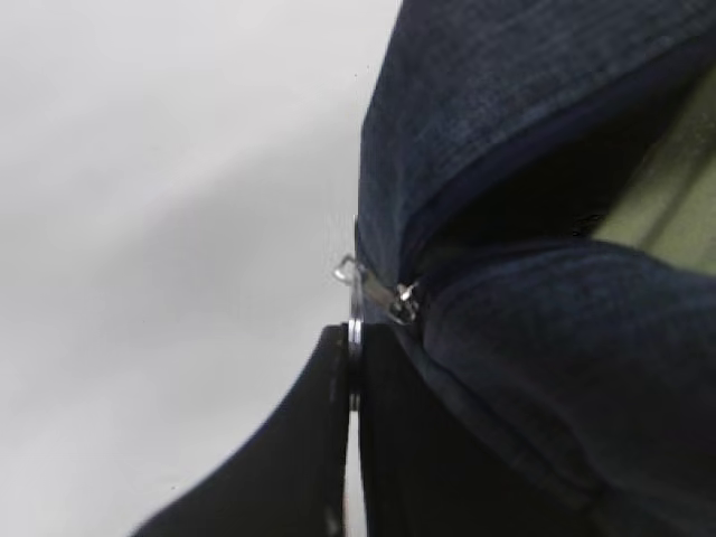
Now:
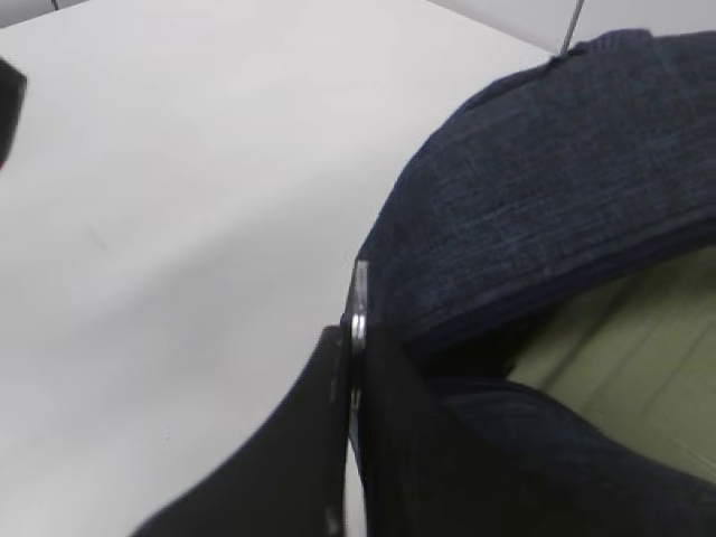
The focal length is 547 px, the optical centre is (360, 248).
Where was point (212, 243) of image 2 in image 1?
[218, 186]
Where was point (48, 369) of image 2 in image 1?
[52, 321]
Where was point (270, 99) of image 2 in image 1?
[271, 41]
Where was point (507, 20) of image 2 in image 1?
out of view
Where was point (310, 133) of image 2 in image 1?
[316, 71]
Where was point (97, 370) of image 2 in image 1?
[104, 319]
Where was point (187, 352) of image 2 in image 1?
[197, 296]
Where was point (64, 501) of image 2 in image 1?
[73, 453]
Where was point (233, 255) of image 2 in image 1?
[241, 197]
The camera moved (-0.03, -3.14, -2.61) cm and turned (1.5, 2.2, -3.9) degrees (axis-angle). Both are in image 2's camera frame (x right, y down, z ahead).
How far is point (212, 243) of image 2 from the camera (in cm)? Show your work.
Match in image 1: (218, 186)
Lens distortion: small
Without the rotation = (218, 186) rotated by (-1.5, -2.2, 3.9) degrees = (200, 190)
Parallax in y = 190 − 243 = -53 px
Pixels from centre = 190 − 248 = -58 px
Depth = (focal length × move down − pixels from centre × move ahead) ÷ parallax = (547 × (-3.14) − (-58) × (-2.61)) ÷ (-53) = (-1717.58 − 151.38) ÷ (-53) = -1868.96 ÷ (-53) = 35.3 cm
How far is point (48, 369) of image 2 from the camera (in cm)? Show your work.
Match in image 1: (52, 321)
Lens distortion: small
Without the rotation = (52, 321) rotated by (-1.5, -2.2, 3.9) degrees = (18, 315)
Parallax in y = 315 − 369 = -54 px
Pixels from centre = 315 − 248 = 67 px
Depth = (focal length × move down − pixels from centre × move ahead) ÷ parallax = (547 × (-3.14) − 67 × (-2.61)) ÷ (-54) = (-1717.58 − (-174.87)) ÷ (-54) = -1542.71 ÷ (-54) = 28.6 cm
